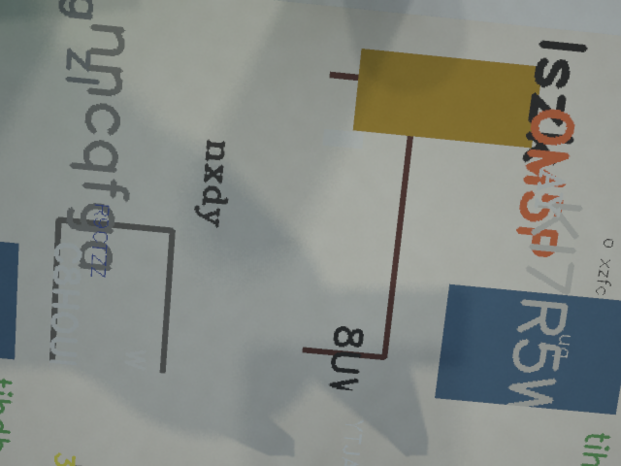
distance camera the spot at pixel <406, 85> around 145 mm
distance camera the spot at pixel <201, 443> around 156 mm
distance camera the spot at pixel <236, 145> around 146 mm
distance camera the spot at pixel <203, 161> around 146 mm
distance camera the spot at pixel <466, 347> around 153 mm
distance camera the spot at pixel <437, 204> around 149 mm
